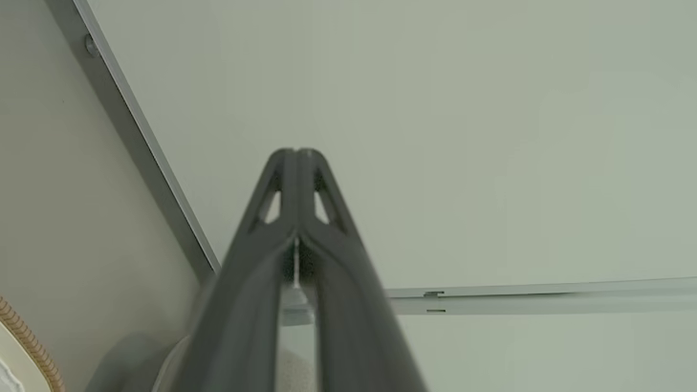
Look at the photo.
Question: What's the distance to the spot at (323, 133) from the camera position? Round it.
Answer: Somewhere near 69 centimetres.

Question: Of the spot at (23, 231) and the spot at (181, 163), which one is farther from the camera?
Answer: The spot at (181, 163), I'd say.

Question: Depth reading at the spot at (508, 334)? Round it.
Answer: I'd estimate 98 centimetres.

